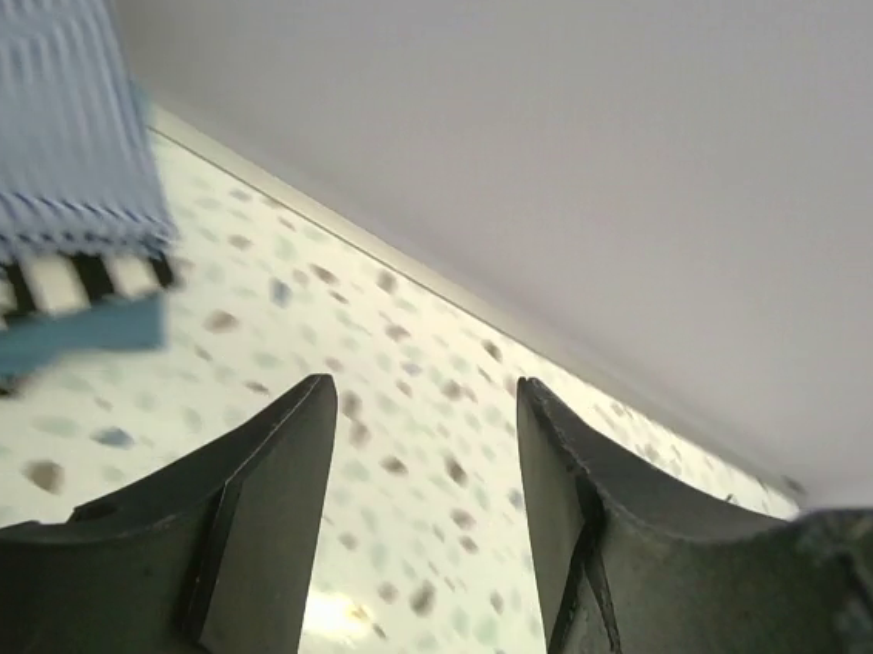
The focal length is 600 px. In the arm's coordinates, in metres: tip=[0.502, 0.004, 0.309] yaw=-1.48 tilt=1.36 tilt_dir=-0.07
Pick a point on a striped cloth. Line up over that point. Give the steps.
Striped cloth: at (54, 167)
Spot straight below the gripper: (142, 509)
Offset right in the image ≈ -0.095 m
Offset up in the image ≈ 0.154 m
Image right, in the arm's axes = (cos(yaw), sin(yaw)) = (cos(-1.48), sin(-1.48)) = (0.091, -0.996)
Image up, in the arm's axes = (-sin(yaw), cos(yaw)) = (0.996, 0.091)
Move = offset right * image right + offset up * image up = -0.095 * (0.091, -0.996) + 0.154 * (0.996, 0.091) = (0.145, 0.109) m
Target = tip + move = (0.502, 0.004) + (0.145, 0.109) = (0.647, 0.113) m
Length of the move = sqrt(0.145^2 + 0.109^2) = 0.181 m
Lined up before the move (within 0.02 m)? 0.181 >= 0.02, so no
